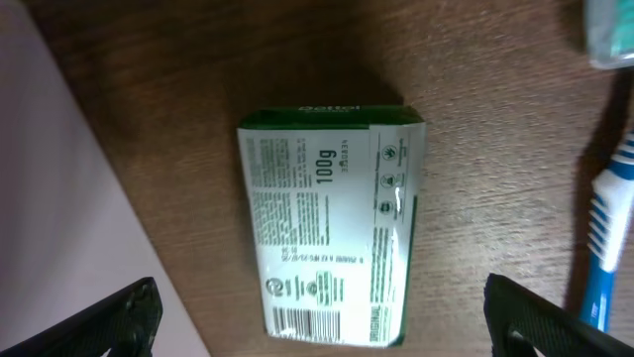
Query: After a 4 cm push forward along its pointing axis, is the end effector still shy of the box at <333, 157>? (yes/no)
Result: no
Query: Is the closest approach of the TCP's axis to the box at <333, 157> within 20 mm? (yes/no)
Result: no
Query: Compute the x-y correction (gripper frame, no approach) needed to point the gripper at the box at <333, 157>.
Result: right 0.6 cm and up 3.7 cm
